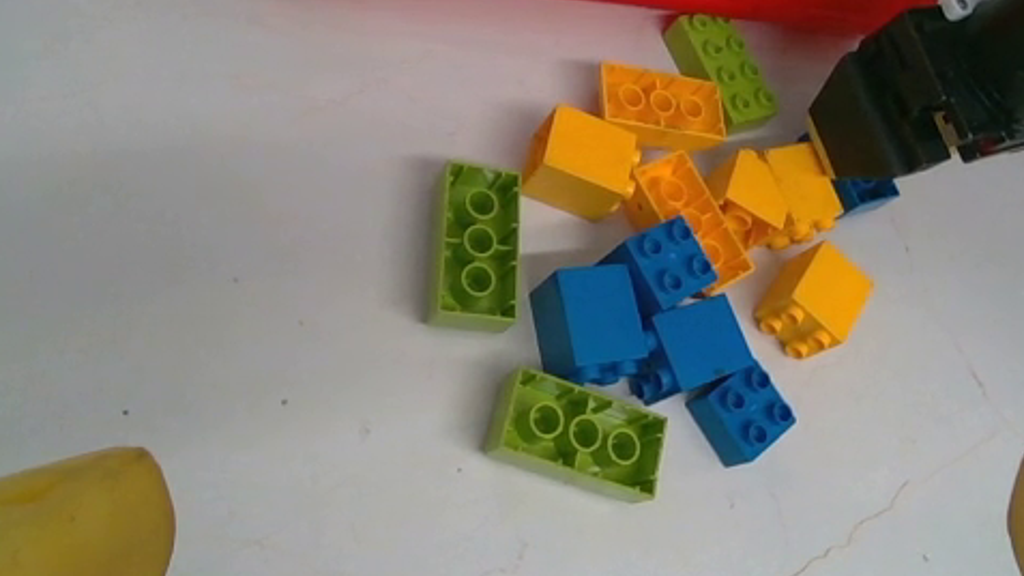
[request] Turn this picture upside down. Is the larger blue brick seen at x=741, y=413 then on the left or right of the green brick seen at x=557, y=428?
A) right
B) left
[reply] B) left
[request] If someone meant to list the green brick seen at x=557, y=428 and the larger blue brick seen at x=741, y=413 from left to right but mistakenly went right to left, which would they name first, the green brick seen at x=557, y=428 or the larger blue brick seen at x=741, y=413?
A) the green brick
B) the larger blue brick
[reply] B) the larger blue brick
